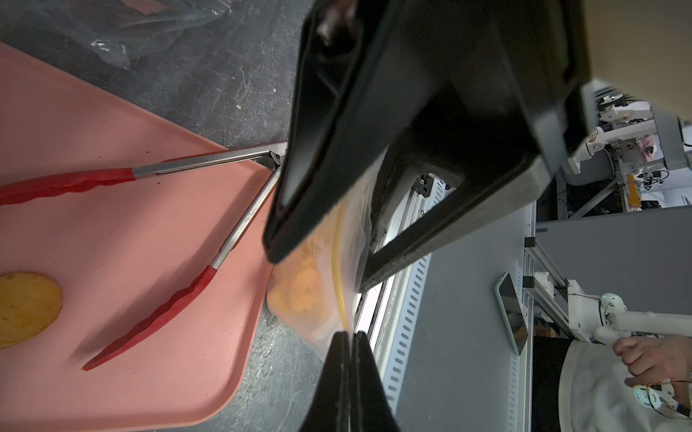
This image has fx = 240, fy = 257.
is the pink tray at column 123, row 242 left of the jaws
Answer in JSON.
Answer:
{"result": true}
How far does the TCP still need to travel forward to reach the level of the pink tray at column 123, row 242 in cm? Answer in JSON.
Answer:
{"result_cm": 10.0}
